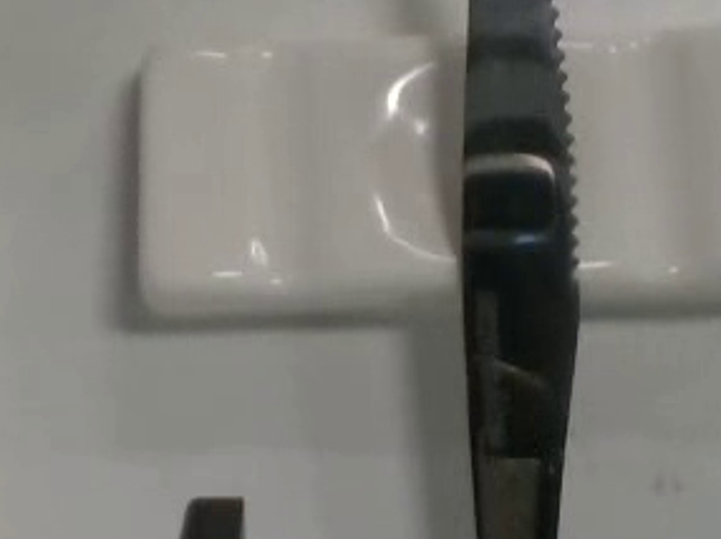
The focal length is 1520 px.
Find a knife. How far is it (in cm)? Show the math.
Location: (520, 225)
Opposite edges: (462, 300), (578, 300)
Size in pixels = 578 - 462 = 116 px
Real size ≈ 1.8 cm
Depth = focal length · real size / size in pixels = 1520 · 1.8 / 116 = 23.6 cm
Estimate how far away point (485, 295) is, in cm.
23.3
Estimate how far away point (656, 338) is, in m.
0.248
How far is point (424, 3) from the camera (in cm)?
25.3
